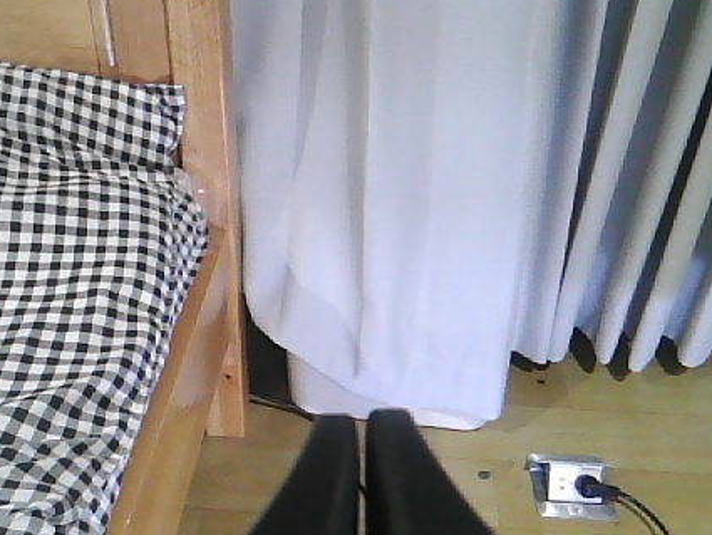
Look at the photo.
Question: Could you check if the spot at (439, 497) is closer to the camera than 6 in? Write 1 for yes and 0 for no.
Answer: 1

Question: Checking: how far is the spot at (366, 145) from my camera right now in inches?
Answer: 42.3 in

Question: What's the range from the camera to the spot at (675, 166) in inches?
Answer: 49.4 in

